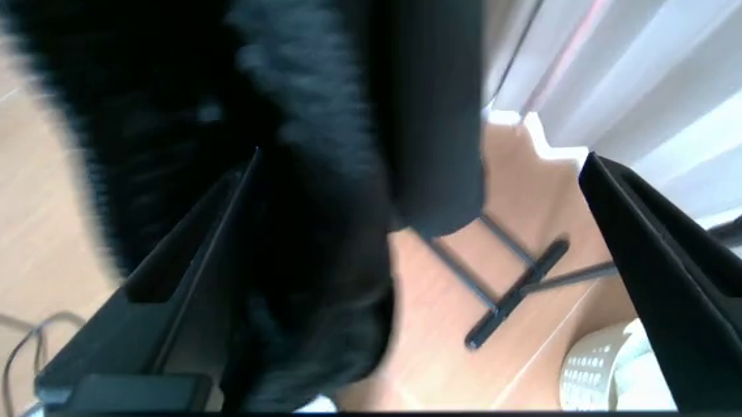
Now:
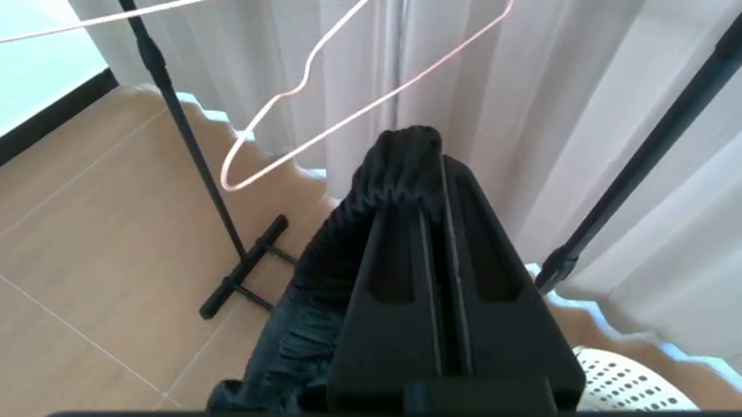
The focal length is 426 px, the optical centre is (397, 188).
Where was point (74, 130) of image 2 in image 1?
out of view
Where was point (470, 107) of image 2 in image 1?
out of view
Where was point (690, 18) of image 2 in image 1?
out of view
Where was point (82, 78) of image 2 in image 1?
out of view
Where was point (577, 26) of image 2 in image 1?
out of view
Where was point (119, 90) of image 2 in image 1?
out of view
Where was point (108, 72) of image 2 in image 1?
out of view
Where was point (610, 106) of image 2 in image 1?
out of view
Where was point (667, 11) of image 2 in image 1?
out of view
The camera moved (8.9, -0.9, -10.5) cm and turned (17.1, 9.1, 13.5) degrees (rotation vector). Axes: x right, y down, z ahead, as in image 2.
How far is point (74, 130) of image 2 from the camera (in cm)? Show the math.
Match in image 1: out of view, so can't triangulate
Depth ≈ 167.0 cm
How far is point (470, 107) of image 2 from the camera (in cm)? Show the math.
Match in image 1: out of view, so can't triangulate
Depth ≈ 98.3 cm
